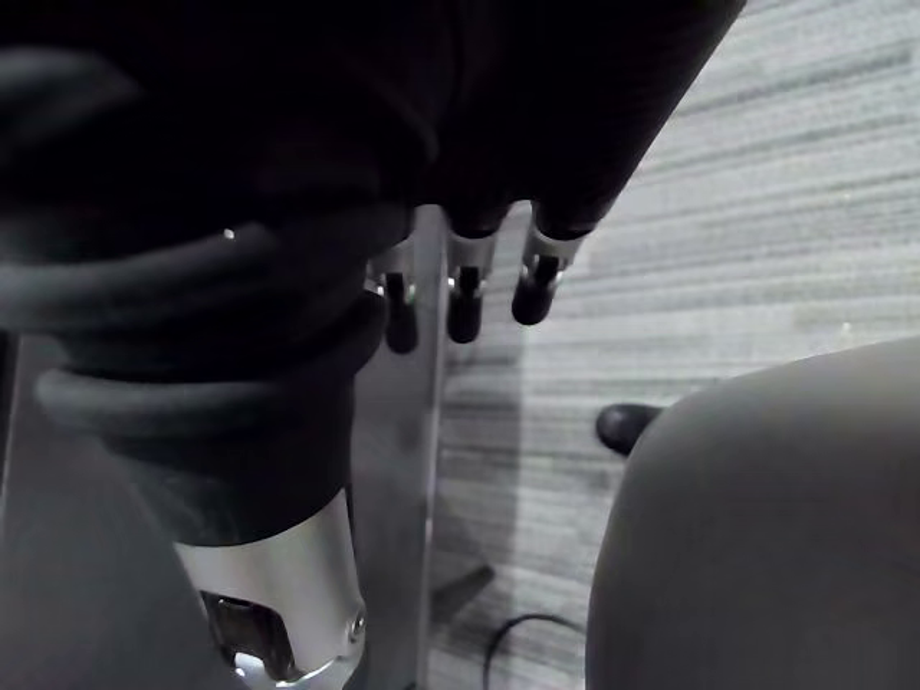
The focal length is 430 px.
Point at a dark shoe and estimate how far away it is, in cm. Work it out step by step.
Location: (621, 423)
Opposite edges: (605, 445), (636, 404)
Size in the image = √((636 - 605)² + (445 - 404)²) = 51 px
True size ≈ 6.7 cm
Distance from the camera = focal length × true size / size in the image = 430 × 6.7 / 51 = 56.5 cm
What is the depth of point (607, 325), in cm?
59.2
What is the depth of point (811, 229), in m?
0.492
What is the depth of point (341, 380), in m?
0.066
